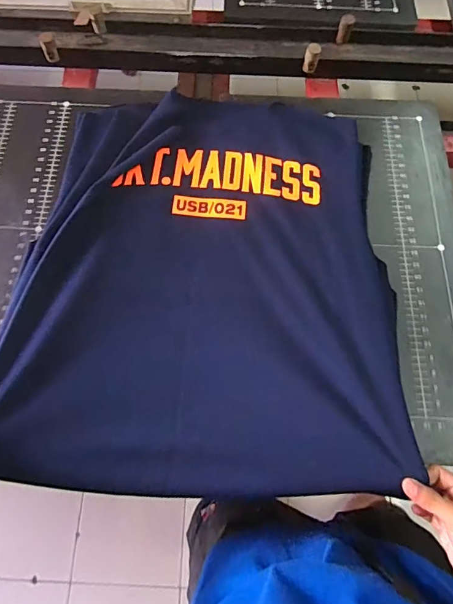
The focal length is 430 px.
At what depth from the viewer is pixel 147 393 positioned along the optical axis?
614mm

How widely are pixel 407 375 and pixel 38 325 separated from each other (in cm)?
52.5

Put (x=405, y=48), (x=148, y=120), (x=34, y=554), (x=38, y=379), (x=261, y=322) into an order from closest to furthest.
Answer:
(x=38, y=379), (x=261, y=322), (x=148, y=120), (x=405, y=48), (x=34, y=554)

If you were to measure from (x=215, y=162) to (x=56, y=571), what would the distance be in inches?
53.46

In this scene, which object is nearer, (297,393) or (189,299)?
(297,393)

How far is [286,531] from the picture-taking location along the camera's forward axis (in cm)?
65.8

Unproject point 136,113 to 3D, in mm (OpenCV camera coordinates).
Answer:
(-163, -343, 719)

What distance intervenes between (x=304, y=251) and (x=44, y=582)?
1.35 metres

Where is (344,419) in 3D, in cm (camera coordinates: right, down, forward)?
(14.6, 13.9, 57.1)

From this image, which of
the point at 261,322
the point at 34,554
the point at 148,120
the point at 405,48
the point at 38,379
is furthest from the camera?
the point at 34,554

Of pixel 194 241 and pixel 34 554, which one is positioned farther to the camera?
pixel 34 554

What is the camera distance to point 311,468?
57.1 cm

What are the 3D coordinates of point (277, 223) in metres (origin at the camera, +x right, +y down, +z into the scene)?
(0.081, -0.132, 0.681)

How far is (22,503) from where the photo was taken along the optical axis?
1.46 metres

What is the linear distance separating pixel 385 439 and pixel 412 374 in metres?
0.14

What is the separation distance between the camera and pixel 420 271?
685 mm

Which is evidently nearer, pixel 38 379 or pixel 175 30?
pixel 38 379

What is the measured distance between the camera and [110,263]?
0.65 m

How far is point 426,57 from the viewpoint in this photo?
79.7 centimetres

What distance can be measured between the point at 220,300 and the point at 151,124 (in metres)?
0.34

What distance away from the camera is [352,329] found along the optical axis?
0.61m

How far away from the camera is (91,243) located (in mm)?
649

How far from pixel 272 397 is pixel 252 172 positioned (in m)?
0.36
